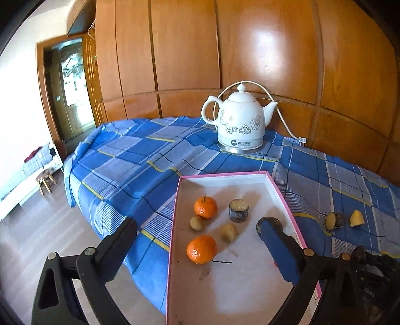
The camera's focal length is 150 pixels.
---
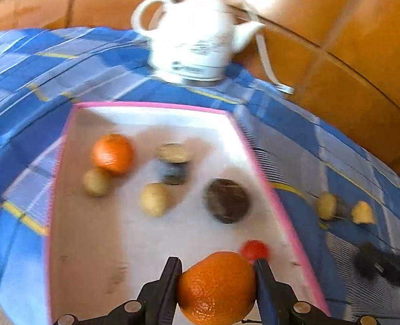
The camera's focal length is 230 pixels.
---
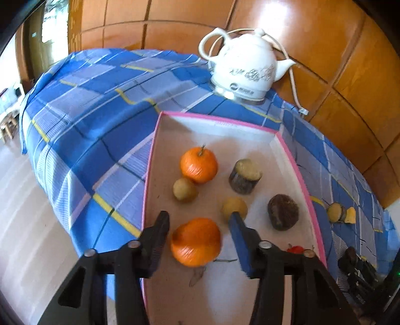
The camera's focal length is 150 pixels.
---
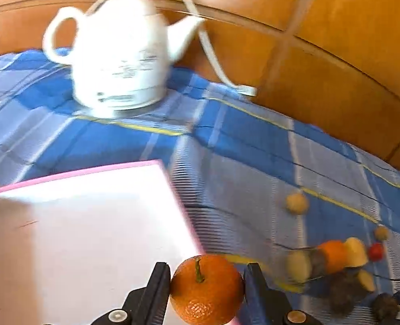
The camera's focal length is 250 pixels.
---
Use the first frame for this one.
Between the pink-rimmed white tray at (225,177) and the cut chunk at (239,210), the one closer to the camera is the cut chunk.
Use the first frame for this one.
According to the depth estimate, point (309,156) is 40.9cm from the camera.
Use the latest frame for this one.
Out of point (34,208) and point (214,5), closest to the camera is point (34,208).
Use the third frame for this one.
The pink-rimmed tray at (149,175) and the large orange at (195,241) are 7.0cm apart.
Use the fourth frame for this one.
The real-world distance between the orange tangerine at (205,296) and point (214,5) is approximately 47.8cm.
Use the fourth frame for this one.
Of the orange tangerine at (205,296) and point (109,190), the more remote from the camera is point (109,190).
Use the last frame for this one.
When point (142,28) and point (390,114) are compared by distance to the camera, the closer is point (142,28).
